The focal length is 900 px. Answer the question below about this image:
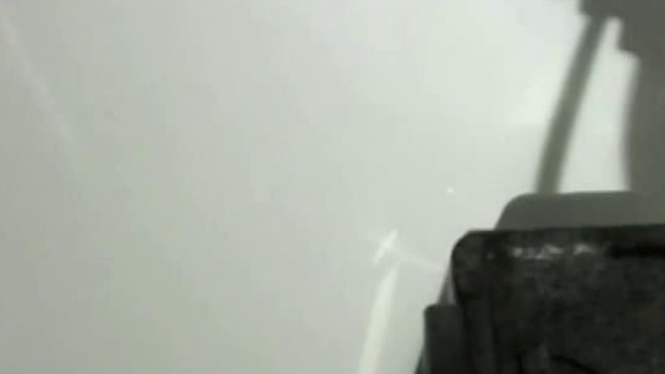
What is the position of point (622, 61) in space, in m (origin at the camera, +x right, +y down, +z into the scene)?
(0.095, -0.041, 0.288)

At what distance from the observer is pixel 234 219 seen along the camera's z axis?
0.31 m

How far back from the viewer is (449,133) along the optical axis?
29.9 cm

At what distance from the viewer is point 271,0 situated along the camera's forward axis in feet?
1.07

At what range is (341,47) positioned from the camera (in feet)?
1.04

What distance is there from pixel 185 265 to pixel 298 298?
0.138 feet

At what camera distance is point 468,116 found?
0.30 m

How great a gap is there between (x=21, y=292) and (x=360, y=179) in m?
0.13

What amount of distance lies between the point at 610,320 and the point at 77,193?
22.5 centimetres

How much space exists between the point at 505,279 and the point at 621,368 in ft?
0.09

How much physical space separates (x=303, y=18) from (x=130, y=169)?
8.0 centimetres

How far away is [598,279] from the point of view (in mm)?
158

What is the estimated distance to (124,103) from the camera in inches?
13.01

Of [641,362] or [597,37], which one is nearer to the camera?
[641,362]

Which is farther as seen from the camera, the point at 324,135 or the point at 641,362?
the point at 324,135

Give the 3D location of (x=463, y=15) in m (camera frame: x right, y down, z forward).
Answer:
(0.045, -0.058, 0.306)

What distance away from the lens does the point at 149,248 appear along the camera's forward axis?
0.32m

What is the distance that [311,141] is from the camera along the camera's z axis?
311 millimetres

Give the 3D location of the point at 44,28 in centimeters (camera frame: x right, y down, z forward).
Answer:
(-10.2, -5.6, 34.6)

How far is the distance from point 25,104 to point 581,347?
25.1cm
